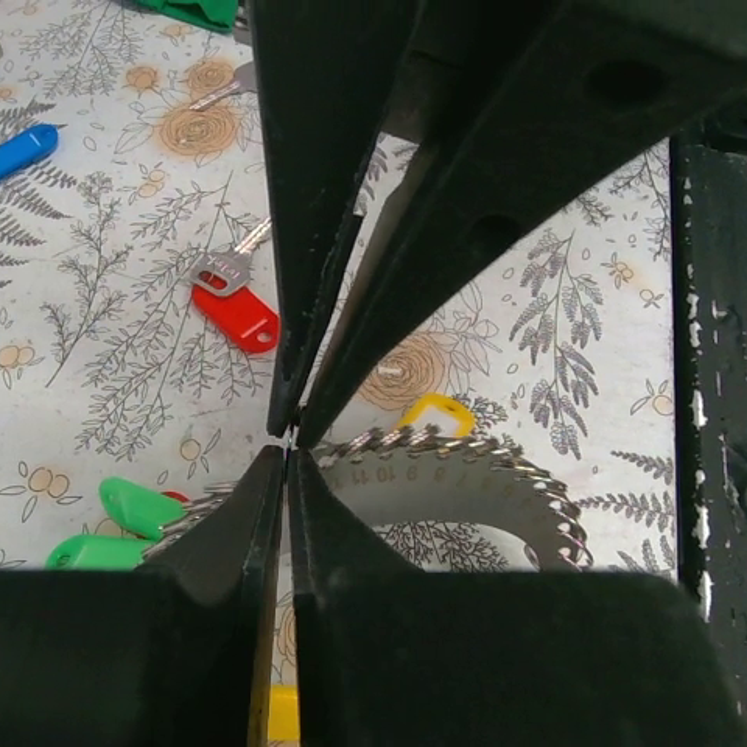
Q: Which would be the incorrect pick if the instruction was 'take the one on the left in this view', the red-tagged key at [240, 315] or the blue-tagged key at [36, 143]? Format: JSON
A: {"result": "the red-tagged key"}
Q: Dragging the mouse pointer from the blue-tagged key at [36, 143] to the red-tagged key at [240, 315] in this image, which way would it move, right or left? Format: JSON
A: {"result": "right"}
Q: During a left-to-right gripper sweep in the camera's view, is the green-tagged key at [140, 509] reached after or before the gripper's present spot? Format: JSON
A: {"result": "before"}
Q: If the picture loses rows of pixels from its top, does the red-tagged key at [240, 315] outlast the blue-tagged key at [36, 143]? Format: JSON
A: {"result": "yes"}
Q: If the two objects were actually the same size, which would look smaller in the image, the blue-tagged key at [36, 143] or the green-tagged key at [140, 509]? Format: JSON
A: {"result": "the blue-tagged key"}
